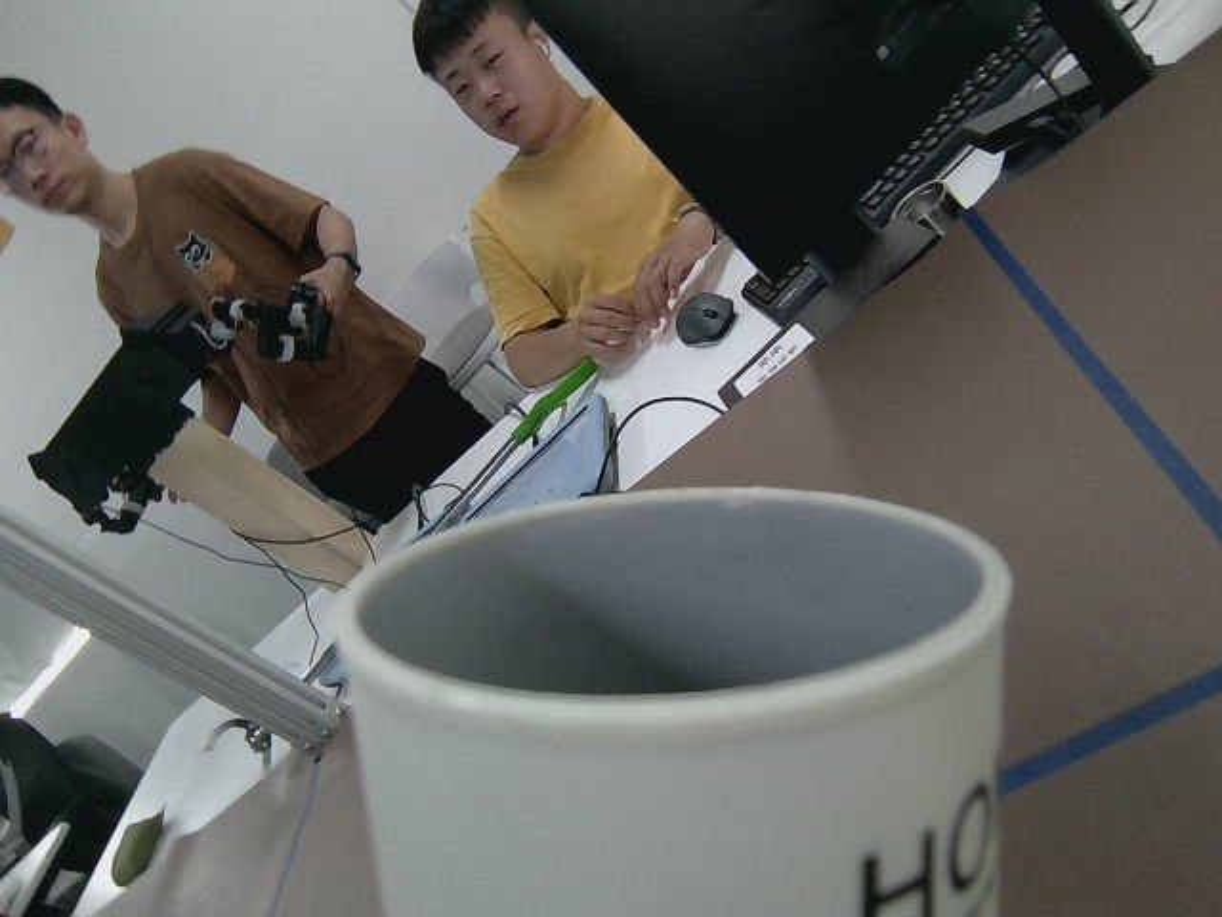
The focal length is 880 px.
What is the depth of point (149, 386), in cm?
142.8
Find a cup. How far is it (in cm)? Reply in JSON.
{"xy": [652, 763], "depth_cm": 8.0}
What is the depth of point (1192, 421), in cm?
39.6
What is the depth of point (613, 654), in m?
0.155
